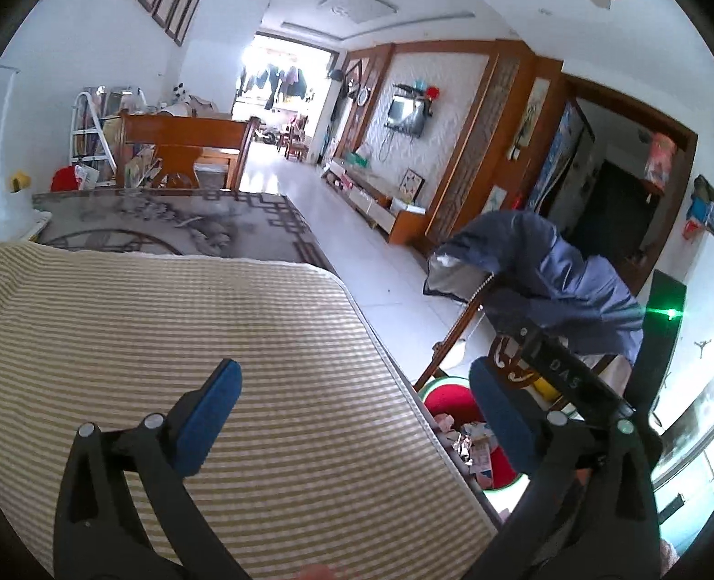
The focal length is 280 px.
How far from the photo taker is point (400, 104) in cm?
293.7

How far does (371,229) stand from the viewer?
9.497 feet

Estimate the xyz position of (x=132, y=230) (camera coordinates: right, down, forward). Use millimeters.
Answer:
(-432, -109, 405)

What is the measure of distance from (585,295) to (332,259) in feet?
6.017

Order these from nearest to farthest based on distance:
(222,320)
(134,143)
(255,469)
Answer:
(255,469) < (222,320) < (134,143)

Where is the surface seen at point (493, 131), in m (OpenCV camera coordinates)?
(1.154, -1.319, 1.894)

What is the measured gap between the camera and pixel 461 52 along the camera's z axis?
2.097m

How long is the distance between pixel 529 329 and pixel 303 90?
570.0 centimetres

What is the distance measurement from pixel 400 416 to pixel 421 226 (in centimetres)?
267.4

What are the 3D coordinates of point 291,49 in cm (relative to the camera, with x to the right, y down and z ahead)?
(-120.4, -435.3, 360.8)

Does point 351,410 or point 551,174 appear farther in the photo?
point 551,174

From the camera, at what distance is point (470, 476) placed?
248 mm

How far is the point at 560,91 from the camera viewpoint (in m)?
1.413

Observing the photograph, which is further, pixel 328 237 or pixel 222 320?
pixel 328 237

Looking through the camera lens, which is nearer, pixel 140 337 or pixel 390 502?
pixel 390 502

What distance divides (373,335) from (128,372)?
327 millimetres

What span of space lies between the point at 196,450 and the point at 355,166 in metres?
3.912

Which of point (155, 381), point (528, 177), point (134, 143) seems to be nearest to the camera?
point (155, 381)

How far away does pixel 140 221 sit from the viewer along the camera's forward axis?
1.429ft

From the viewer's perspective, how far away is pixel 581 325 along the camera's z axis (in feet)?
1.519

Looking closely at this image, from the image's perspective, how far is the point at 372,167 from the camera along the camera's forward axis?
356.2cm

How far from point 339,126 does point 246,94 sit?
1869 millimetres

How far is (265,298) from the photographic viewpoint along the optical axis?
39.2 centimetres
